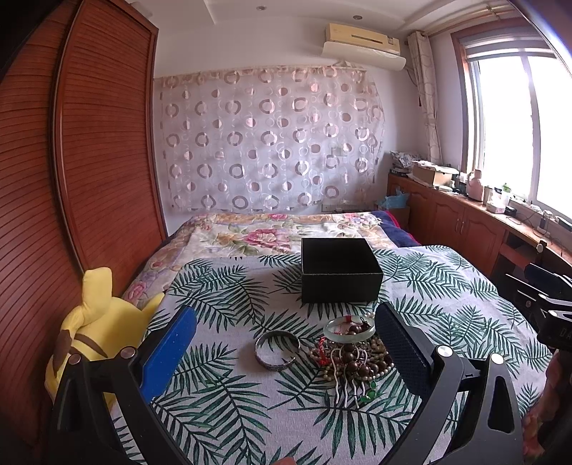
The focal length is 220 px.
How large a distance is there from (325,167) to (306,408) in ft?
7.19

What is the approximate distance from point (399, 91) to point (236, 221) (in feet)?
7.39

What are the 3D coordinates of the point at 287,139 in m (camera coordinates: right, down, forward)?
(0.019, -1.013, 1.975)

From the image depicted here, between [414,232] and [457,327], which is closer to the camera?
[457,327]

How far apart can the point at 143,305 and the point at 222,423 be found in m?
0.63

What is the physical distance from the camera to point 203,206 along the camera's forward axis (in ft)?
7.14

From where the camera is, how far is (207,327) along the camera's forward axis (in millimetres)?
300

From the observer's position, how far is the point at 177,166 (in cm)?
196.3

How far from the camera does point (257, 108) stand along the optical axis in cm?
181.6

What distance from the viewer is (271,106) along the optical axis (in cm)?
181.3

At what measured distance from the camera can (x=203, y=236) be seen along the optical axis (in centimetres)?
121.4

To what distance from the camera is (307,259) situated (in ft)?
1.43

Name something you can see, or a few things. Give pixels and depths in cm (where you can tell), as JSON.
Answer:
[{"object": "bangle", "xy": [348, 327]}, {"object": "bed", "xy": [228, 411], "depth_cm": 18.3}, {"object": "bracelet", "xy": [276, 350]}, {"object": "box", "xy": [340, 275], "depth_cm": 32.0}, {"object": "plush toy", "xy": [89, 328]}]

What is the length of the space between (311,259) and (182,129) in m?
2.11

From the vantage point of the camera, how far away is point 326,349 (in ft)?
0.82

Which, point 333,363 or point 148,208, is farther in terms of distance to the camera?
point 148,208

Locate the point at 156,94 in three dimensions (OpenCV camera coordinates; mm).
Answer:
(-1341, -1550, 1588)

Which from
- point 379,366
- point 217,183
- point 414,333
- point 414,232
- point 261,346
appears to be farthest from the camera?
point 217,183
